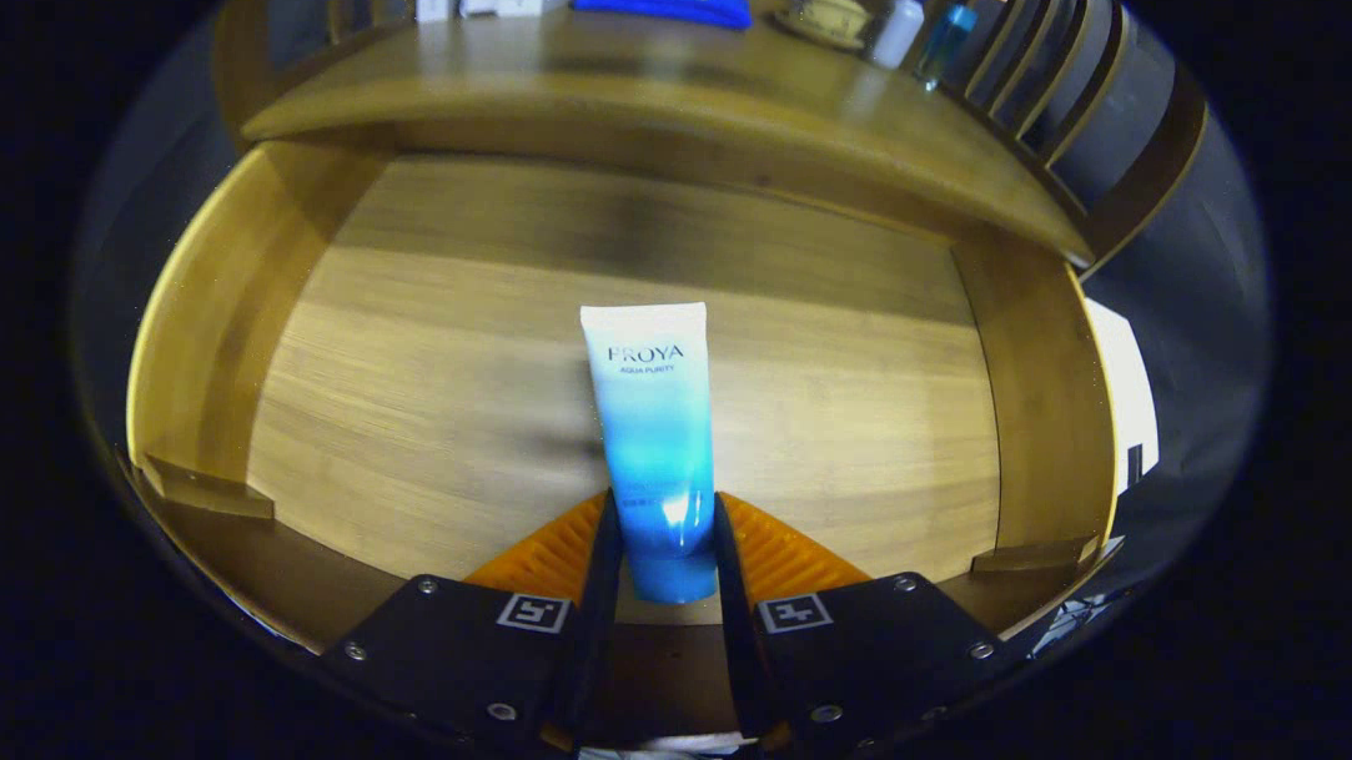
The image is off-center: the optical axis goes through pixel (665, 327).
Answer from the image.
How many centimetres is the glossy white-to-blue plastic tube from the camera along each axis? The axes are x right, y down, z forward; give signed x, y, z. [-0.3, 3.7, 11.7]
